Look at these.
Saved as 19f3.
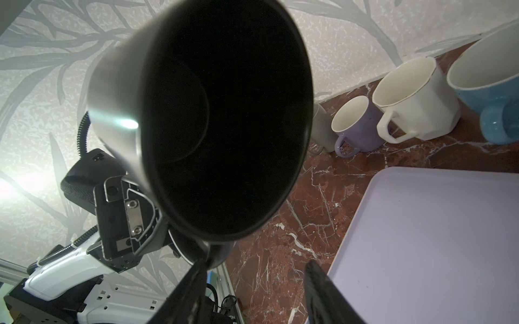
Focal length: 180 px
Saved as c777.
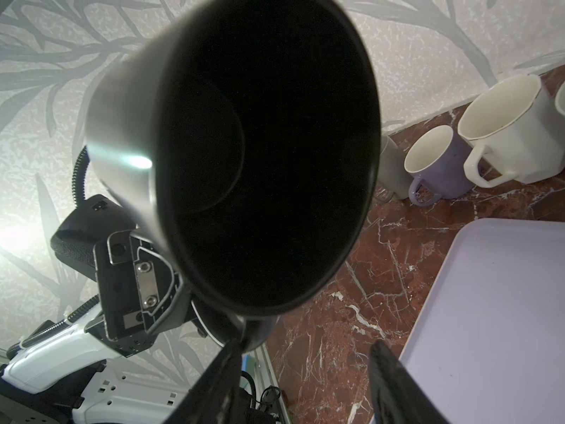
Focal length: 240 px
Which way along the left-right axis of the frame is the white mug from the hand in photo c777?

right

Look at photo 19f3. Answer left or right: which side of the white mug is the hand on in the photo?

left

